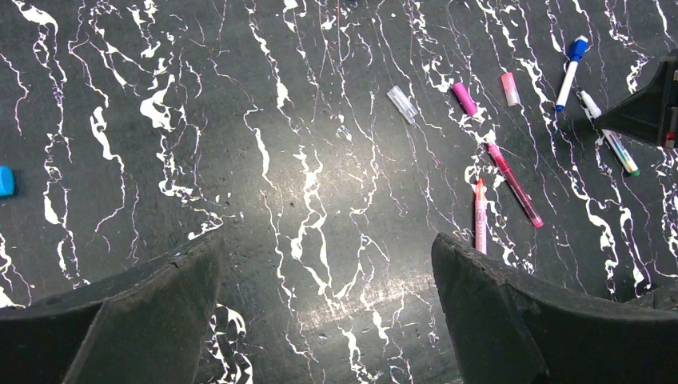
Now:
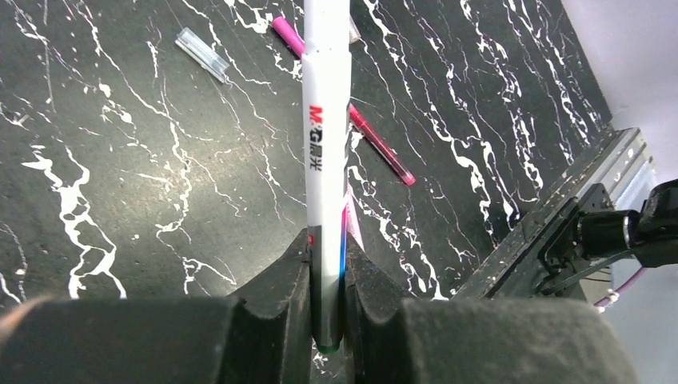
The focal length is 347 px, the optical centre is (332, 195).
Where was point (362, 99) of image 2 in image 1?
[510, 151]
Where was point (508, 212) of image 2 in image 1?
[638, 279]
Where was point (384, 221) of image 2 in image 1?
[507, 250]
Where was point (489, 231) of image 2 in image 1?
[611, 290]
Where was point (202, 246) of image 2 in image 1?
[374, 229]
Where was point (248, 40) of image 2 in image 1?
[433, 96]
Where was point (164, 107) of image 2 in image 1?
[371, 134]
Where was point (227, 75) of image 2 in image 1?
[414, 119]
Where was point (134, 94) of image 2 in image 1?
[356, 123]
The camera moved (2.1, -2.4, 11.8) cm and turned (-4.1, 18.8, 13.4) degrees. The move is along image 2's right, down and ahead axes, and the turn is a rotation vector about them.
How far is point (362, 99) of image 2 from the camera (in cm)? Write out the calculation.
Match in image 1: (510, 151)
Lens distortion: small
With the camera's turn undone = (510, 151) rotated by (4.1, -18.8, -13.4) degrees = (369, 107)
Shift in y = 107 - 99 = 8 px, too small to triangulate
Depth by eye ~ 33.4 cm
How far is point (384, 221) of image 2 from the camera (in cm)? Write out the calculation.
Match in image 1: (507, 250)
Lens distortion: small
With the camera's turn undone = (507, 250) rotated by (4.1, -18.8, -13.4) degrees = (385, 195)
Shift in y = 195 - 221 = -26 px
Pixels from centre = 195 - 195 = 0 px
Depth = (focal length * move down - pixels from centre * move ahead) / shift = (347 * (-2.4) - 0 * 11.8) / (-26) = (-832.8 - 0) / (-26) = -832.8 / (-26) = 32.0 cm
